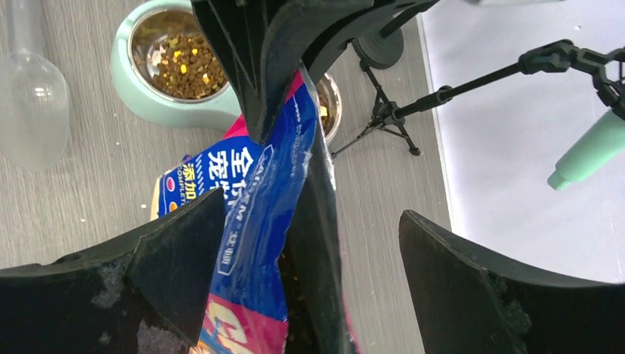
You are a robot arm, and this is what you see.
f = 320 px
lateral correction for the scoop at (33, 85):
Left.
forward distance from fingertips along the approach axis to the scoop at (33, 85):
0.20 m.
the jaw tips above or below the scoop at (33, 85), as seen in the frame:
Below.
